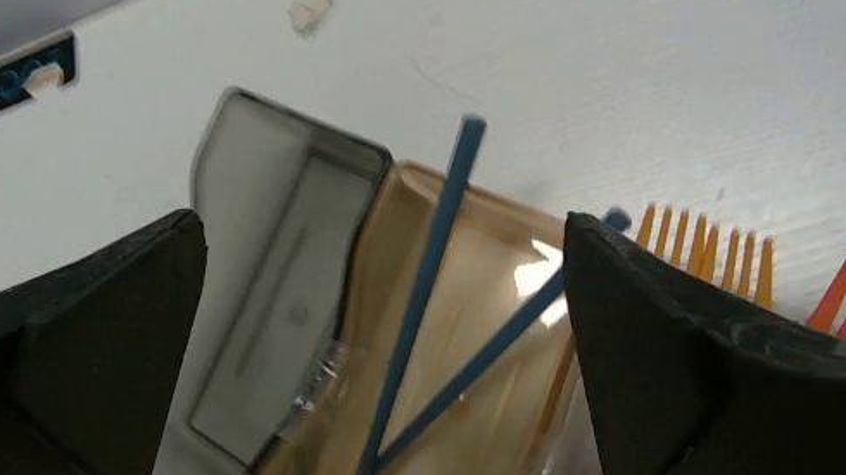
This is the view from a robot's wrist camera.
how far is the smoky grey bin at 265,301 away from the gripper tips
About 18.3 cm.
Robot, how far forward along the approach axis is the amber bin at 470,422 from your fingertips?
About 0.6 cm.
The gripper must shift which way to line up with the amber bin at 470,422, left or right?
Right.
